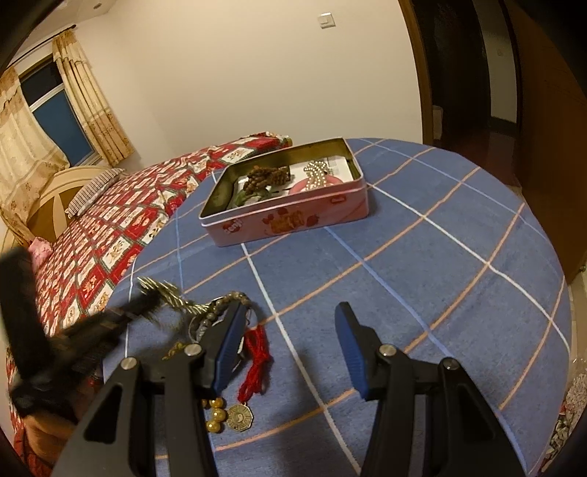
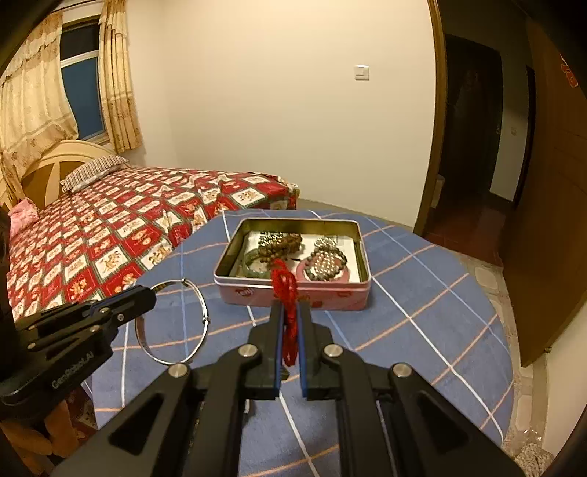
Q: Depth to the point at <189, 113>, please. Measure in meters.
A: 1.726
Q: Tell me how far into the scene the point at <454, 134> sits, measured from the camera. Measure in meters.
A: 1.826
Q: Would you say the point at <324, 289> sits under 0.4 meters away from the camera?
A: yes
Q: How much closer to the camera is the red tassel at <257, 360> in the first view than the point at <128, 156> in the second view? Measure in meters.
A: 1.558
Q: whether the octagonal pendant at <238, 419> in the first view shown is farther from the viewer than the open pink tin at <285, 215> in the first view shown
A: no
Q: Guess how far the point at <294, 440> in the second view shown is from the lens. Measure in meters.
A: 0.152
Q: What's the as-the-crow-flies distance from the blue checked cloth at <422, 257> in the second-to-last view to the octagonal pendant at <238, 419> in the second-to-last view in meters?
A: 0.205
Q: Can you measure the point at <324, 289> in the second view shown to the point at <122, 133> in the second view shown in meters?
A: 2.291
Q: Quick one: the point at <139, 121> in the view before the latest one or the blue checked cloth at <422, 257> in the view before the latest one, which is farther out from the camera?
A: point at <139, 121> in the view before the latest one
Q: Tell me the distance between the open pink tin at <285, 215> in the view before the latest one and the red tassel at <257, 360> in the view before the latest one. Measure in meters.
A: 0.151
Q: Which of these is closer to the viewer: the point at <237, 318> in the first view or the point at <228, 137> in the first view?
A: point at <237, 318> in the first view
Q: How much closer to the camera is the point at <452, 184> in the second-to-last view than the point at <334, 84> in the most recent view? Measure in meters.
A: 0.856
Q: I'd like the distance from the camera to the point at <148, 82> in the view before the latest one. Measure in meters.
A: 1.386
